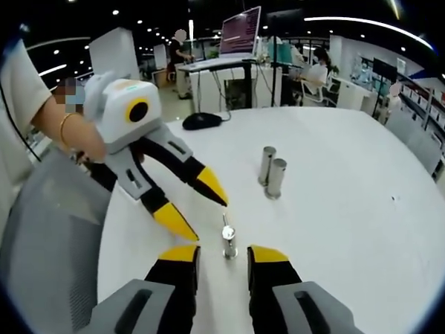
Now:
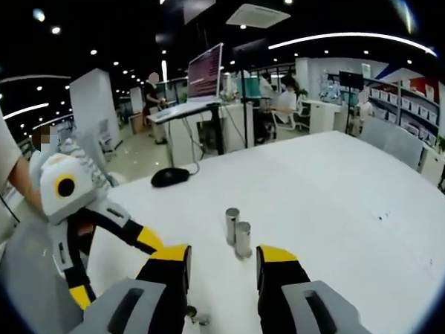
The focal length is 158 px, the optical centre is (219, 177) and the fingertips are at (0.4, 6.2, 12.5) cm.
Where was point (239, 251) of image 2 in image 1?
[270, 191]
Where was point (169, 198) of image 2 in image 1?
[201, 141]
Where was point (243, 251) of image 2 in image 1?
[273, 191]
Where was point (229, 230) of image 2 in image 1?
[263, 168]
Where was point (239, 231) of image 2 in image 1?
[274, 167]
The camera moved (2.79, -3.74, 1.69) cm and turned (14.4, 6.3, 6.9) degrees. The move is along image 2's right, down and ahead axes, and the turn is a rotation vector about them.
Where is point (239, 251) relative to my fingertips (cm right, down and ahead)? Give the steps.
In image 1: (270, 191)
Lens distortion: too large to triangulate
Estimated depth ≈ 20.2 cm
Right of the camera ≈ 2.9 cm
Down from the camera ≈ 10.3 cm
From the fingertips = (right, down, depth) − fingertips = (2.9, 10.3, 20.2) − (0.4, 6.2, 12.5) = (2.5, 4.1, 7.7) cm
Would the fingertips close on that exact spot? no
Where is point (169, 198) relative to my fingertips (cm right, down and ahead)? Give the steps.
In image 1: (201, 141)
Lens distortion: too large to triangulate
Estimated depth ≈ 35.8 cm
Right of the camera ≈ -11.8 cm
Down from the camera ≈ 5.0 cm
From the fingertips = (right, down, depth) − fingertips = (-11.8, 5.0, 35.8) − (0.4, 6.2, 12.5) = (-12.2, -1.2, 23.3) cm
Would the fingertips close on that exact spot? no
